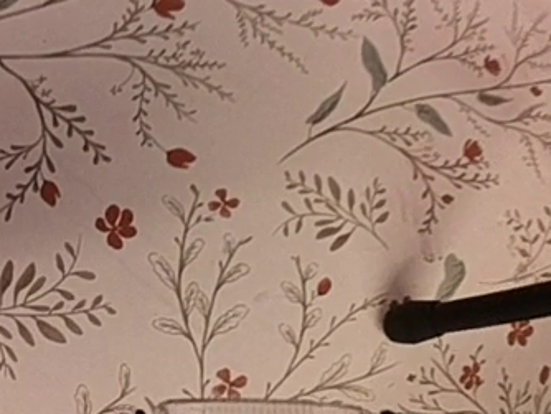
Less than 45 centimetres from the camera: is that where the spot at [159, 366] is? Answer: Yes
Please report the distance between the lens and the spot at [457, 109]. Answer: The depth is 27.3 centimetres.
Say the depth of the spot at [246, 221]. Answer: About 23.7 centimetres from the camera.
Is the separation between the spot at [507, 362] and the camera under 10 centimetres? Answer: No
What distance is the spot at [160, 261] from the camera at? Answer: That's 22.5 centimetres.
